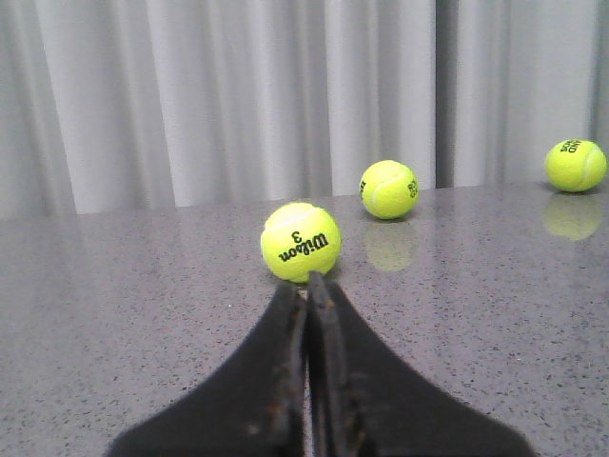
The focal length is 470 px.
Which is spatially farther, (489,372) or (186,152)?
(186,152)

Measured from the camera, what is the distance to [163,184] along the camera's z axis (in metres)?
0.687

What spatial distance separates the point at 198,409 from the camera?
6.3 centimetres

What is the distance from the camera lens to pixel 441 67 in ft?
2.128

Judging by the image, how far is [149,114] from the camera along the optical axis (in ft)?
2.152

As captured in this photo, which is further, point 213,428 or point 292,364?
point 292,364

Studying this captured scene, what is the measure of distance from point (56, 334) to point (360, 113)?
45.5 centimetres

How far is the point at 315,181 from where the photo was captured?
68.9cm

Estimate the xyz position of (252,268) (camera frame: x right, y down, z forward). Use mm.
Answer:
(-50, 57, 442)

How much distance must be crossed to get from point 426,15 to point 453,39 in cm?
5.3

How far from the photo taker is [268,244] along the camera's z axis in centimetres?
38.3

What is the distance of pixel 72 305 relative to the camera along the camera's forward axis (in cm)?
39.8

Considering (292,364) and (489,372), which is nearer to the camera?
(292,364)

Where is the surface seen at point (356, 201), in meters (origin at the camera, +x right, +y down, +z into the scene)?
(0.070, -0.008, 0.640)

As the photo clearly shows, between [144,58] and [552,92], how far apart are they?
0.557 m

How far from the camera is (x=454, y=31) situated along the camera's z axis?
62.5cm

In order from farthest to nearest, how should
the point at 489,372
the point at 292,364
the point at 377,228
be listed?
the point at 377,228, the point at 489,372, the point at 292,364

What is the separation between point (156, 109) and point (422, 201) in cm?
38.5

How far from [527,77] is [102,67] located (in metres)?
0.581

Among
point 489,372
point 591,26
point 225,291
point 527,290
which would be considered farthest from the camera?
point 591,26

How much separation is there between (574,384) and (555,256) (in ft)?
0.598

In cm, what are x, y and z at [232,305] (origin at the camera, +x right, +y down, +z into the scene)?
(-5.8, 7.8, 37.3)

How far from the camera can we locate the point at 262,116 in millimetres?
645
